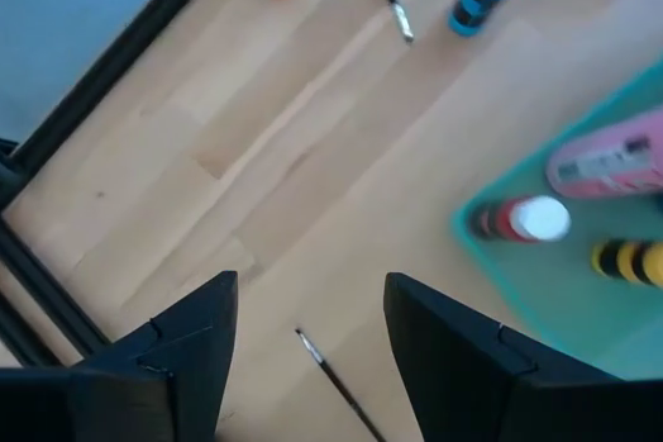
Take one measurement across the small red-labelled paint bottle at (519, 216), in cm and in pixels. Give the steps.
Real span ~ 2.9 cm
Edge pixels: (518, 198), (521, 241)
Span in the image = sqrt((521 - 518)**2 + (241 - 198)**2) = 43 px
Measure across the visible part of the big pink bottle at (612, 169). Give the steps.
Real span ~ 4.8 cm
Edge pixels: (608, 127), (616, 195)
Span in the image = sqrt((616 - 608)**2 + (195 - 127)**2) = 68 px
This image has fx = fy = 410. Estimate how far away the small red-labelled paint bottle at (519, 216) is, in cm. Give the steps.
Depth = focal length * real span / span in the image = 410 * 2.9 / 43 = 27.7 cm
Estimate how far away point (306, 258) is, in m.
0.379
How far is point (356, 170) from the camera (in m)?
0.374
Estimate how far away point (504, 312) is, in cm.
35.2
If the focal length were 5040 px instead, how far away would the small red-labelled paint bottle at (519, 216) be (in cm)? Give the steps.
Depth = focal length * real span / span in the image = 5040 * 2.9 / 43 = 339.9 cm
